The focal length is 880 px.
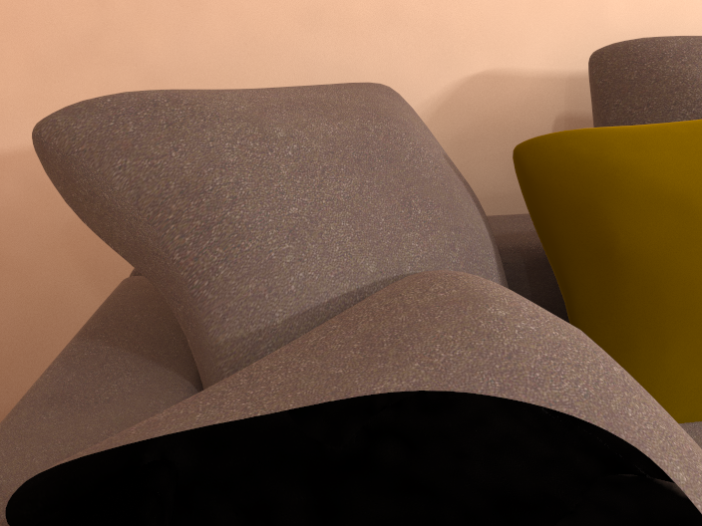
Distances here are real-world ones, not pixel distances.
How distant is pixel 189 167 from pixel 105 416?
34 centimetres

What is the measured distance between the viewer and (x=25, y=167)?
206 cm

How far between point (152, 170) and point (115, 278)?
1023 mm

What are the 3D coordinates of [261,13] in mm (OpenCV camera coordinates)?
(-193, -541, 1926)

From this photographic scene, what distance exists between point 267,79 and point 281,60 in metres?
0.05

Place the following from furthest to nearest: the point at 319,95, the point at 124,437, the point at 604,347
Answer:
the point at 319,95
the point at 604,347
the point at 124,437

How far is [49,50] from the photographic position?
6.47 feet

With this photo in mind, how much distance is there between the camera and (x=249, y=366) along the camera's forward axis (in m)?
1.03

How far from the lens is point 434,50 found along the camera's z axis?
6.35 feet

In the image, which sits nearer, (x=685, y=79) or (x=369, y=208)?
(x=369, y=208)

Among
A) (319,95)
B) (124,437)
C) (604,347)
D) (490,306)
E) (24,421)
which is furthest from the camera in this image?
(319,95)

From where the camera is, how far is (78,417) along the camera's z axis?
42.9 inches

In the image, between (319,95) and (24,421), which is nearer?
(24,421)

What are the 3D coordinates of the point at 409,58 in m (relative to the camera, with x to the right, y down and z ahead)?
(0.13, -0.45, 1.94)

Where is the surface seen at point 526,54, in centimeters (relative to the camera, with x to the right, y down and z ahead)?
(38, -45, 193)

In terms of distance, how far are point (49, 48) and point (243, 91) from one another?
0.79 metres

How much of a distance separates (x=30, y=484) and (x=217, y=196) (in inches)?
17.5

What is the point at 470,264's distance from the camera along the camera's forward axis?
1362 mm

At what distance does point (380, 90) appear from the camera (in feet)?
5.42

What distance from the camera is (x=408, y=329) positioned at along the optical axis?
3.18 ft

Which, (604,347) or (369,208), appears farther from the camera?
(604,347)

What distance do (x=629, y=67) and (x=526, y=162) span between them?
0.40 meters

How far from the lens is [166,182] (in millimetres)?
1168
